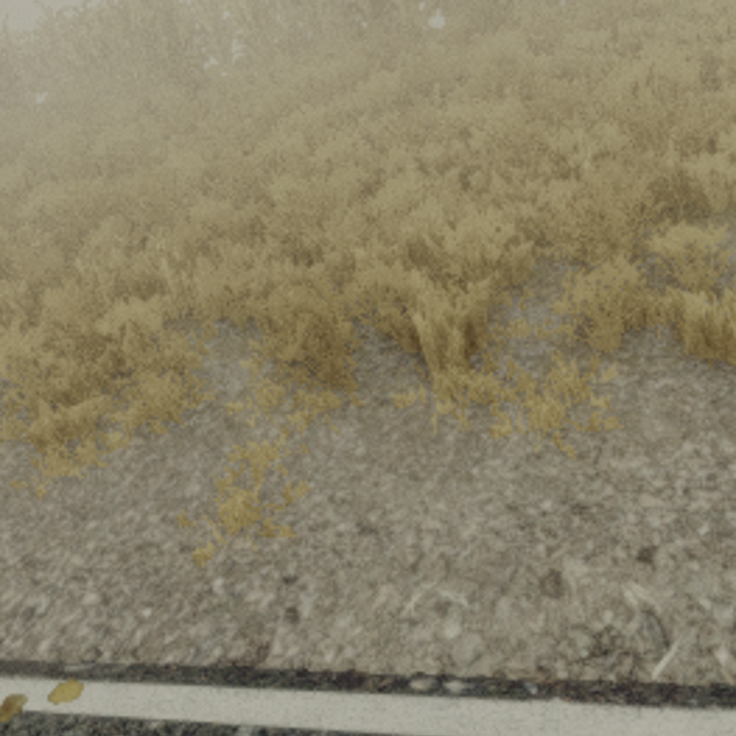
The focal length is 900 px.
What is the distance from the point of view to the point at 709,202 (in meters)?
6.30

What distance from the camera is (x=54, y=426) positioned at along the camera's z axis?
19.5 ft

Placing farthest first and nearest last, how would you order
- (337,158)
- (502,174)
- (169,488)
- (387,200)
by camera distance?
(337,158) → (502,174) → (387,200) → (169,488)

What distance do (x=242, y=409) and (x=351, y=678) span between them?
2.28 meters

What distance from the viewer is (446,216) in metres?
6.94

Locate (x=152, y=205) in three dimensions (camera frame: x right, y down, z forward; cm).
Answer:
(-232, -175, 920)

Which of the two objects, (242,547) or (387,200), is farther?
(387,200)

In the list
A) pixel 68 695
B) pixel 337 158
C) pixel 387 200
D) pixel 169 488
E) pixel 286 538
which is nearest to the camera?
pixel 68 695

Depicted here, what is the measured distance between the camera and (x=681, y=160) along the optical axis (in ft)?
23.4

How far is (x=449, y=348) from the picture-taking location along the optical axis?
203 inches

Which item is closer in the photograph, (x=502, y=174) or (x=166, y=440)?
(x=166, y=440)

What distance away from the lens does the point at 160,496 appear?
17.5 feet

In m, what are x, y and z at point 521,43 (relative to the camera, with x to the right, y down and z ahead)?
(1.61, -3.49, 9.32)

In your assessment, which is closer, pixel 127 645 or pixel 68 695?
pixel 68 695

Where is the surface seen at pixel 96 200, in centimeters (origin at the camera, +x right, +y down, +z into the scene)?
(-310, -192, 971)

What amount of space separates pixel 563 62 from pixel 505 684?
7279 millimetres

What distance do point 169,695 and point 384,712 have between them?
0.95 m

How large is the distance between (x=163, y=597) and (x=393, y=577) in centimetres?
118

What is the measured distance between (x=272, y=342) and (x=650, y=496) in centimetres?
278

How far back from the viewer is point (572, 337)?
5488 mm

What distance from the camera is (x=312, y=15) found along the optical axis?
13.2 m

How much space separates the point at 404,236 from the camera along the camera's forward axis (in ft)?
22.3

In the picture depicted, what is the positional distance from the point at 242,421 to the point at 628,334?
2358 mm
